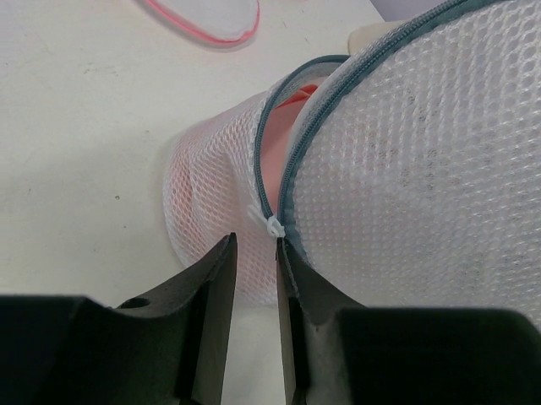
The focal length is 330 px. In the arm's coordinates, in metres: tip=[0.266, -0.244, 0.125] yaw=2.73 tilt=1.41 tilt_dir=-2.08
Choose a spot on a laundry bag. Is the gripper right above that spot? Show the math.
Laundry bag: pixel (393, 166)
Spot straight below the gripper: (179, 295)
Gap right in the picture ≈ 0.023 m
Gap up in the picture ≈ 0.014 m
Picture right, in the arm's axes = (cos(yaw), sin(yaw)) = (cos(2.73), sin(2.73)) = (-0.916, 0.400)
Picture up, in the arm's axes = (-sin(yaw), cos(yaw)) = (-0.400, -0.916)
Move = gap right · picture right + gap up · picture up = 0.023 · (-0.916, 0.400) + 0.014 · (-0.400, -0.916) = (-0.027, -0.004) m
Goal = tip + move = (0.266, -0.244) + (-0.027, -0.004) = (0.239, -0.248) m
Distance to move = √((-0.027)² + (-0.004)²) = 0.027 m
Lined up (within 0.02 m)? 0.027 ≥ 0.02, so no
